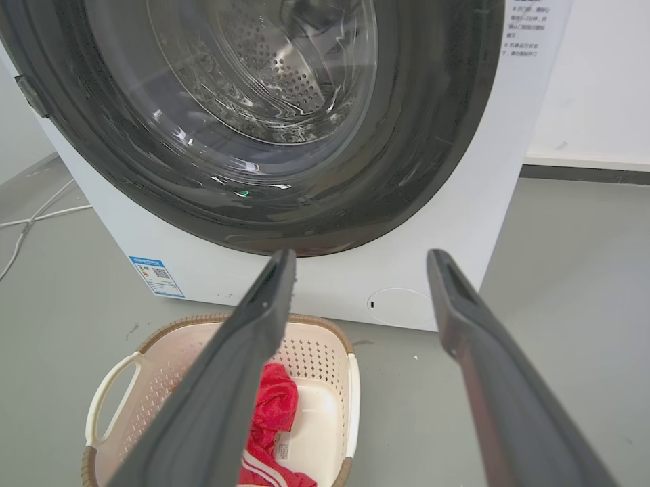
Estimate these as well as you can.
Quick one: depth of the surface at 348,238?
Answer:
417 millimetres.
How much farther off is the surface at 642,173 than the surface at 321,462?
Answer:
371 millimetres.
am i right that the basket located at 317,352 is further from camera than the surface at 185,173
Yes or no?
Answer:
Yes.
